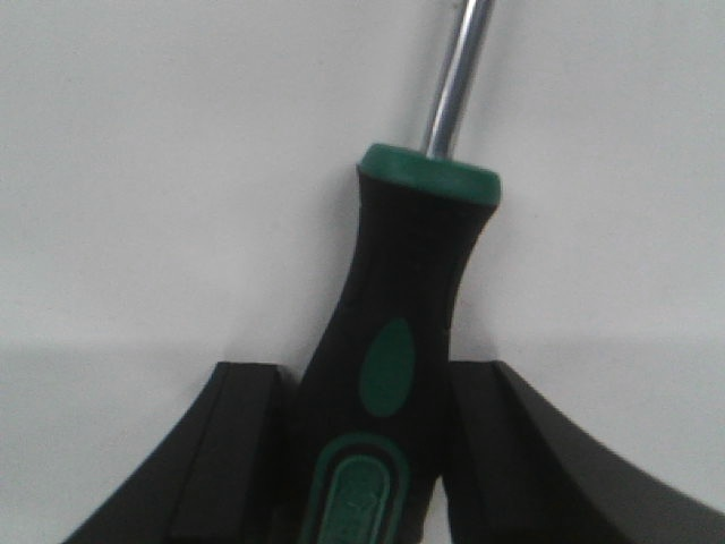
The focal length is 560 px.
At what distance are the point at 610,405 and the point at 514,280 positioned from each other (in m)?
0.035

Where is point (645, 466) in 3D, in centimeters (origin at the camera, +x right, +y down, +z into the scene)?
(6.5, 4.9, 13.0)

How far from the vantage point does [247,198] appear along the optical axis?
0.380ft

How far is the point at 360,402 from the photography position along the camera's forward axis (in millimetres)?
101

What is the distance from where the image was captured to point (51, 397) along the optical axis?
119 millimetres

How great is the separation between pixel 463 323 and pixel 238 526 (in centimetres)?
6.4

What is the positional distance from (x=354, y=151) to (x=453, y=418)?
0.054 m

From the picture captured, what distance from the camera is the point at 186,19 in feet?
0.347

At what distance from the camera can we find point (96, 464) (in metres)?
0.123

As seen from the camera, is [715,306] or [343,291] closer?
[343,291]

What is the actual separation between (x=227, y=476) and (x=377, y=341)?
1.35 inches

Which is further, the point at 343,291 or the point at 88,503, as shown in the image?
the point at 88,503

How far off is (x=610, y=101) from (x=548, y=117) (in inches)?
0.48

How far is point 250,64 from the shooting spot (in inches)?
4.31

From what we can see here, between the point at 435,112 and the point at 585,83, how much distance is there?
3.2 cm

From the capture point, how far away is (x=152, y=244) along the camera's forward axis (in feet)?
0.384

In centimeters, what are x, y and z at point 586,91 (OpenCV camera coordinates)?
(4.5, -3.3, 11.4)

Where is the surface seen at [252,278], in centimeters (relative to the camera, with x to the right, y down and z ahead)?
(-2.3, 0.5, 12.0)

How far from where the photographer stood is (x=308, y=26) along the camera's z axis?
106 millimetres

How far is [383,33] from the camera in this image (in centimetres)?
10.7

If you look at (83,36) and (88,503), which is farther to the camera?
(88,503)
